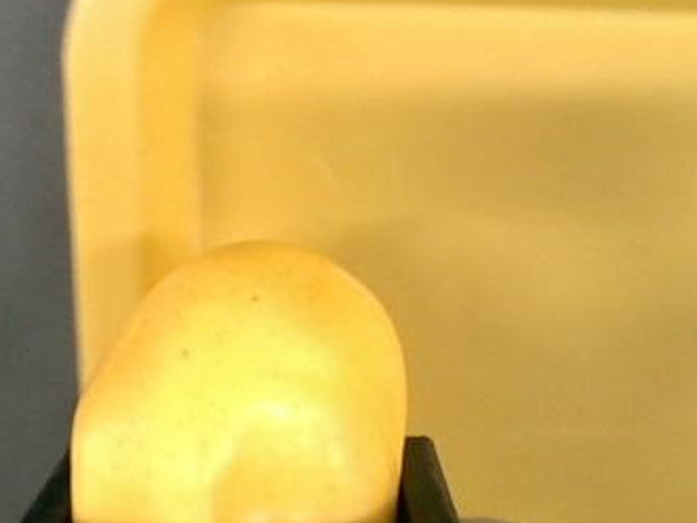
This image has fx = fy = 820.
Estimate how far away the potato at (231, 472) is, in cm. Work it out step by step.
Physical size ≈ 5.3 cm
Edge pixels: (70, 472), (401, 472)
Size in the image = 401 − 70 = 331 px
Depth = focal length × physical size / size in the image = 820 × 5.3 / 331 = 13.1 cm
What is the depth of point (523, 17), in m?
0.192
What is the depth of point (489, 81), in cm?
19.4
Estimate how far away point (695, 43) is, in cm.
19.6
